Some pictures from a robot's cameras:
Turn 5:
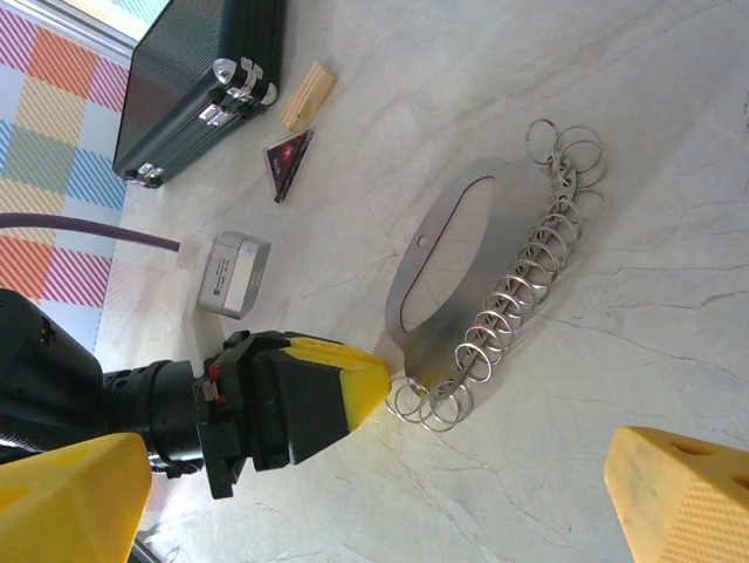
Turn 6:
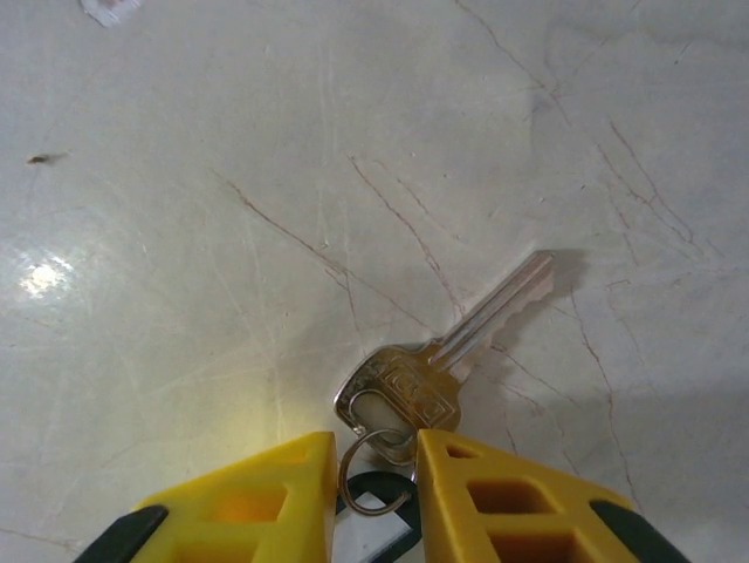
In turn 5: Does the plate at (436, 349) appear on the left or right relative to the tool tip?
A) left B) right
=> B
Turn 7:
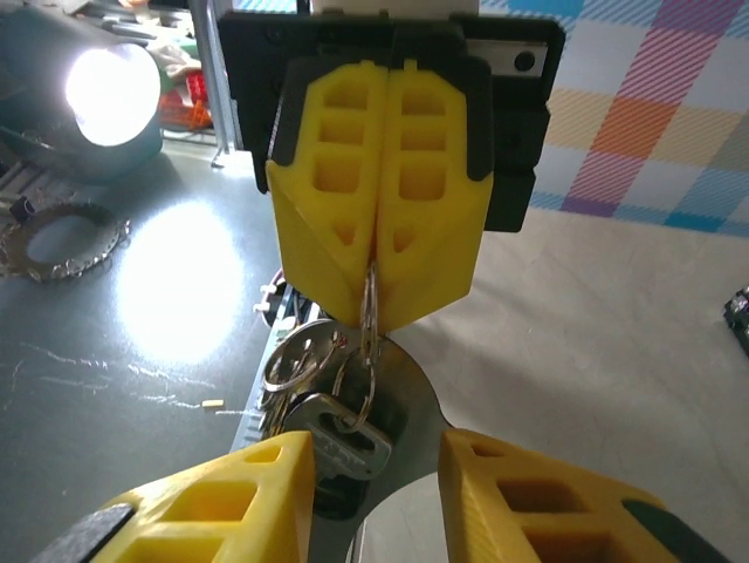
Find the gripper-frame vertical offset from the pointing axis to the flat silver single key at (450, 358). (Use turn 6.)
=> Up: 1.7cm
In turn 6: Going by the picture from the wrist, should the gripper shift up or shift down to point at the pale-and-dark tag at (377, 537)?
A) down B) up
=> A
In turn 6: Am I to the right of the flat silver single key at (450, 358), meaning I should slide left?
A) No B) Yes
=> A
